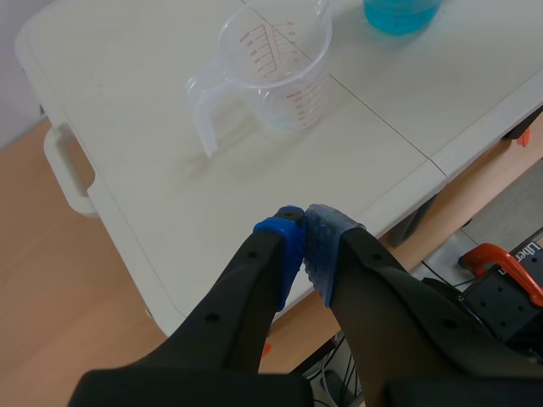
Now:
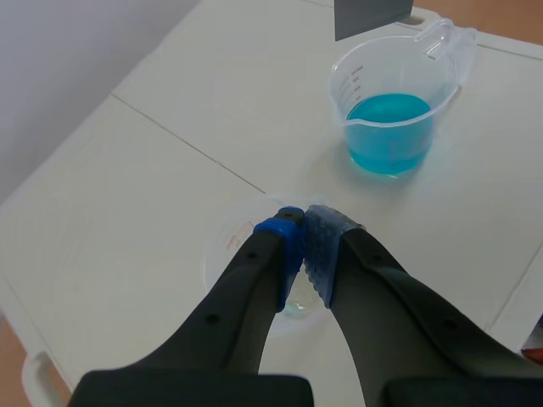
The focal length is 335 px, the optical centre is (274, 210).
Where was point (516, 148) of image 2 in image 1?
[513, 29]
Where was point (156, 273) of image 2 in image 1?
[173, 80]
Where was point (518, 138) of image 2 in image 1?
[519, 22]
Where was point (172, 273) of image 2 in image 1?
[187, 82]
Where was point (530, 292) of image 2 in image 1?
[478, 135]
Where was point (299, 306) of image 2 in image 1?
[289, 118]
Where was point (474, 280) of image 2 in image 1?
[438, 120]
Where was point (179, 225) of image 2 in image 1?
[202, 47]
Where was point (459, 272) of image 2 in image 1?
[427, 113]
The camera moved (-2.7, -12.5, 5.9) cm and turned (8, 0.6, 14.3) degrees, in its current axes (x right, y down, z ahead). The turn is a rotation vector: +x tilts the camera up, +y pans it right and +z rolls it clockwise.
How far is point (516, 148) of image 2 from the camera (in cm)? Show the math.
Same point in image 1: (513, 29)
Lens distortion: small
With the camera's turn undone = (513, 29) rotated by (-8, -0.6, -14.3) degrees = (449, 39)
Disparity in y = 39 - 148 = -109 px
Pixels from centre = 39 - 210 = -171 px
Depth = (focal length * move down - pixels from centre * move ahead) / disparity = (335 * (-12.5) - (-171) * 5.9) / (-109) = (-4187.5 - (-1008.9)) / (-109) = -3178.6 / (-109) = 29.2 cm
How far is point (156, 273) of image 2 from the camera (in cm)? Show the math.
Same point in image 1: (173, 80)
Lens distortion: small
With the camera's turn undone = (173, 80) rotated by (-8, -0.6, -14.3) degrees = (151, 158)
Disparity in y = 158 - 273 = -115 px
Pixels from centre = 158 - 210 = -52 px
Depth = (focal length * move down - pixels from centre * move ahead) / disparity = (335 * (-12.5) - (-52) * 5.9) / (-115) = (-4187.5 - (-306.8)) / (-115) = -3880.7 / (-115) = 33.7 cm
